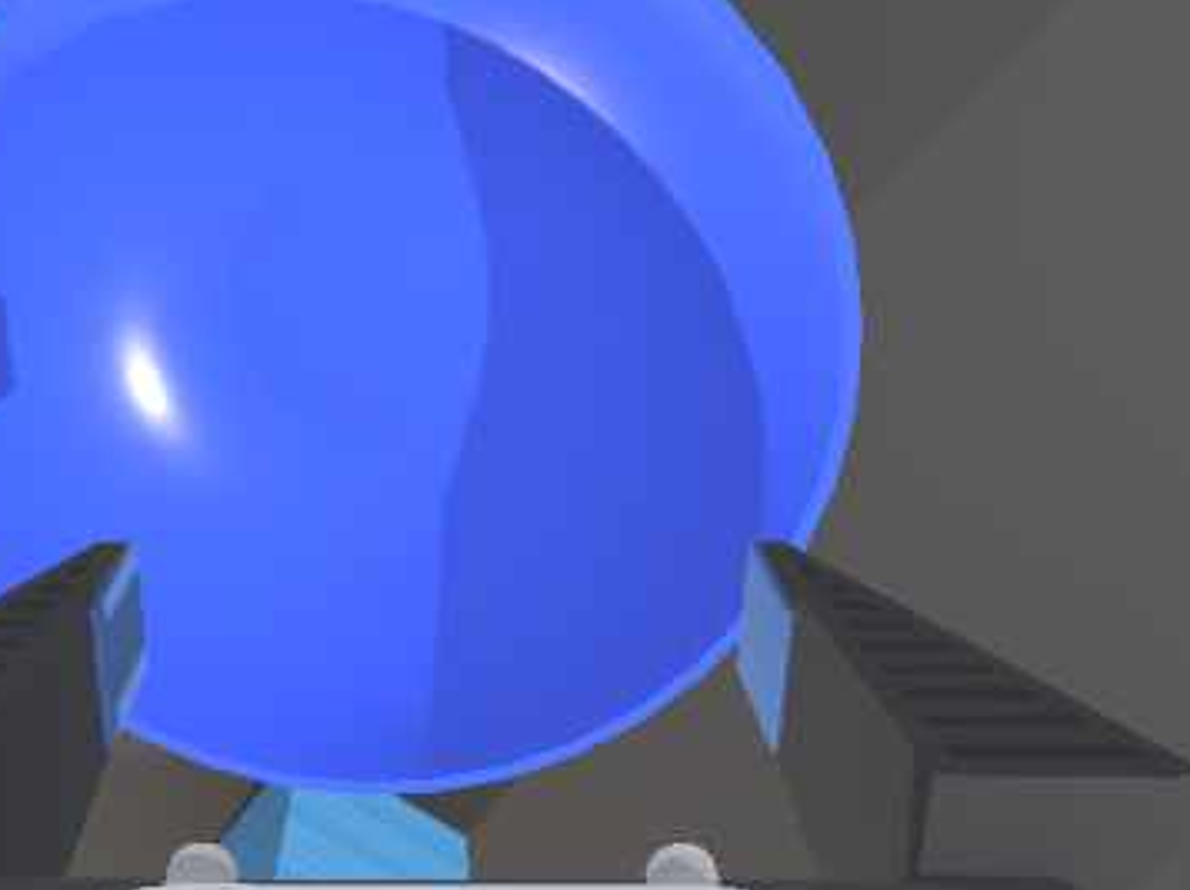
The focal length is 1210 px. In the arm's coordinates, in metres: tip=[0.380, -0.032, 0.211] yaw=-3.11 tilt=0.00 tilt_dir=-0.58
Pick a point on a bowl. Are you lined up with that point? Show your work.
Bowl: at (371, 311)
Spot straight below the gripper: (444, 312)
Offset right in the image ≈ -0.016 m
Offset up in the image ≈ 0.001 m
Image right, in the arm's axes = (cos(yaw), sin(yaw)) = (cos(-3.11), sin(-3.11)) = (-1.000, -0.032)
Image up, in the arm's axes = (-sin(yaw), cos(yaw)) = (0.032, -1.000)
Move = offset right × image right + offset up × image up = -0.016 × (-1.000, -0.032) + 0.001 × (0.032, -1.000) = (0.016, 0.000) m
Goal = tip + move = (0.380, -0.032) + (0.016, 0.000) = (0.396, -0.032) m
Distance to move = √(0.016² + 0.000²) = 0.016 m
Lined up (within 0.02 m)? 0.016 < 0.02, so yes
